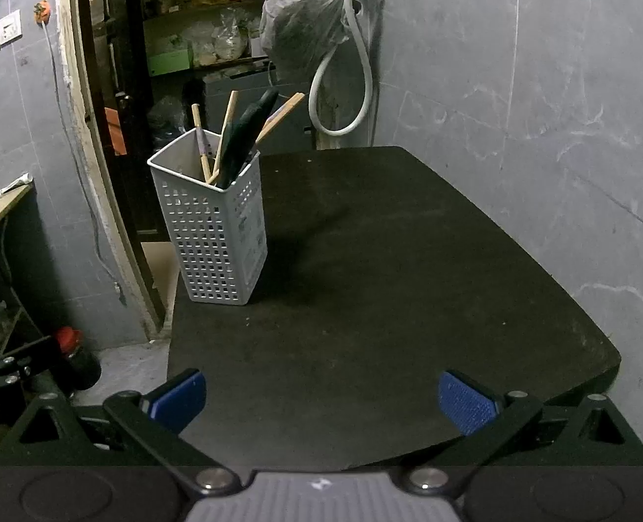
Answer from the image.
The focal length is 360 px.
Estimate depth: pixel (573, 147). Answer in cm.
About 35.5 centimeters from the camera.
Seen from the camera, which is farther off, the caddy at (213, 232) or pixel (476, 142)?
It's pixel (476, 142).
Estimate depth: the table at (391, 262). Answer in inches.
Around 18.1 inches.
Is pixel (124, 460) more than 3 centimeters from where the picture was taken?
yes
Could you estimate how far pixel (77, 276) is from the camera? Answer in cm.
It's about 110.6 centimeters away.
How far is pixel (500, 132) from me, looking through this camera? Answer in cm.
Maybe 49.0 centimeters.
